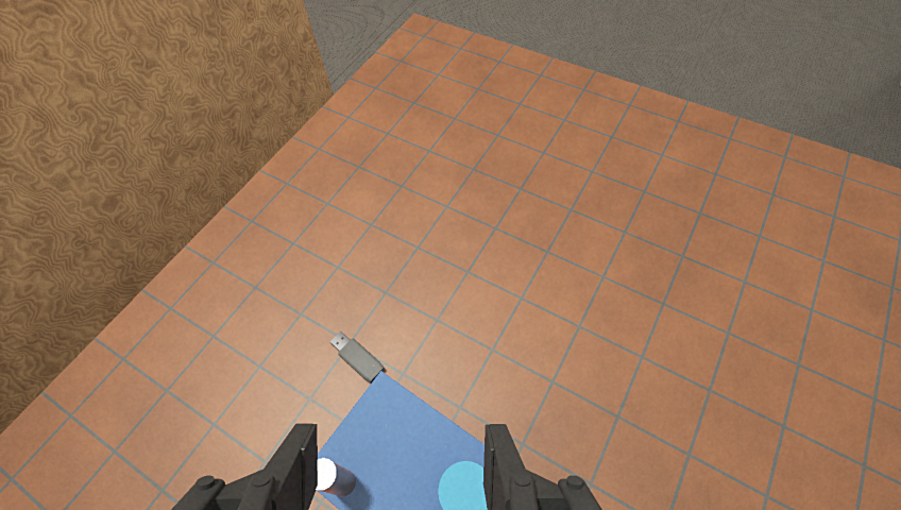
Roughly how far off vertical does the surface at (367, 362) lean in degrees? 89°
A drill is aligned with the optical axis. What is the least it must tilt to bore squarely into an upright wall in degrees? 60°
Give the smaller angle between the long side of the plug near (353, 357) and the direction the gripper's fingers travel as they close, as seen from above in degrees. 41°
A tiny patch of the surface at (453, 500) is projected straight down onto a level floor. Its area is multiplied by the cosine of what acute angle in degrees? 0°
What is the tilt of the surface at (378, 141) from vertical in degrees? 90°
